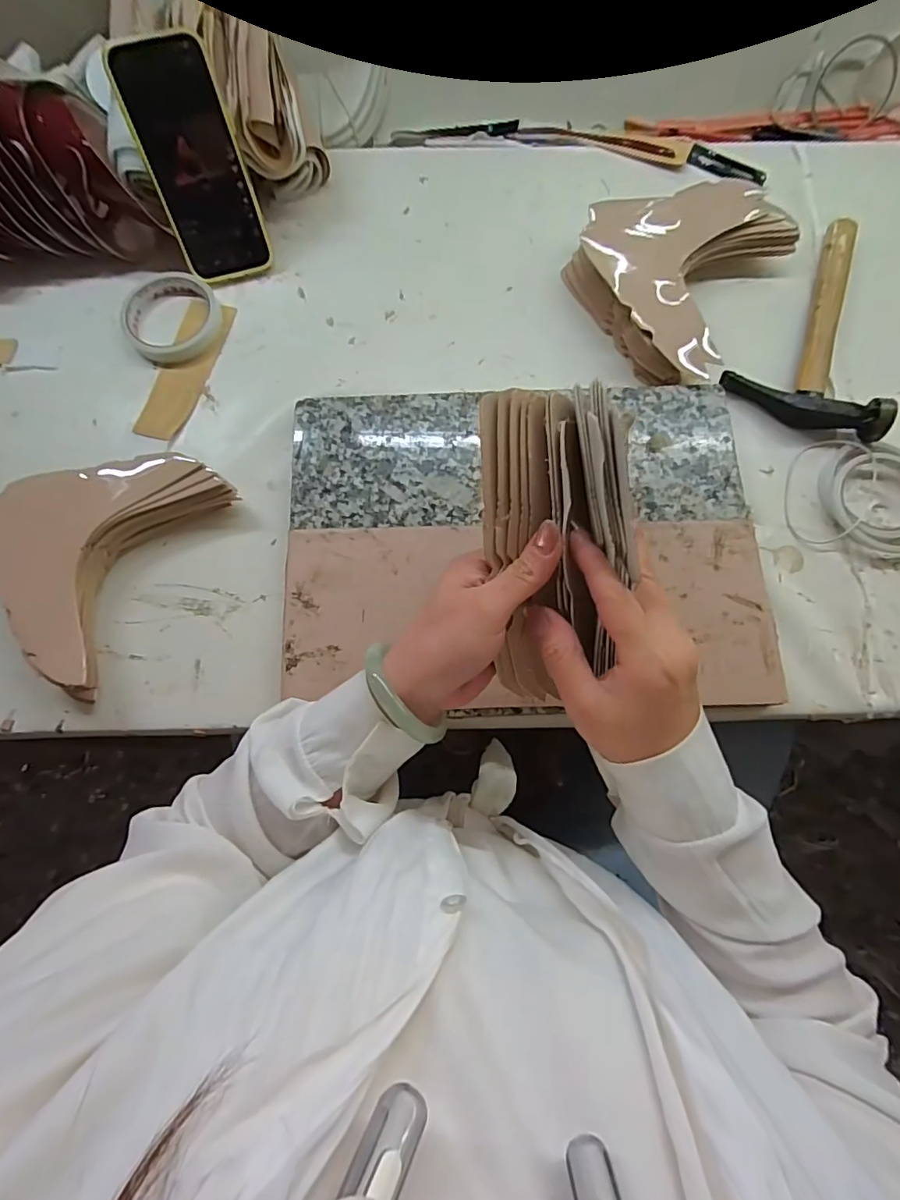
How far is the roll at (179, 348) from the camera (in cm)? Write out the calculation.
Edges: (120, 319), (223, 319)
Actual size ≈ 9.7 cm
Size in pixels = 223 − 120 = 103 px
Focal length ≈ 520 px
Distance = focal length × actual size / size in pixels = 520 × 9.7 / 103 = 49.0 cm
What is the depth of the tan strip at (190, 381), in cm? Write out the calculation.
Edges: (224, 305), (165, 441)
Actual size ≈ 14.0 cm
Size in pixels = √((224 − 165)² + (441 − 305)²) = 148 px
Distance = focal length × actual size / size in pixels = 520 × 14.0 / 148 = 49.2 cm
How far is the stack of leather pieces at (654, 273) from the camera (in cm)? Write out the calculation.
Edges: (576, 252), (794, 252)
Actual size ≈ 20.6 cm
Size in pixels = 794 − 576 = 218 px
Distance = focal length × actual size / size in pixels = 520 × 20.6 / 218 = 49.1 cm
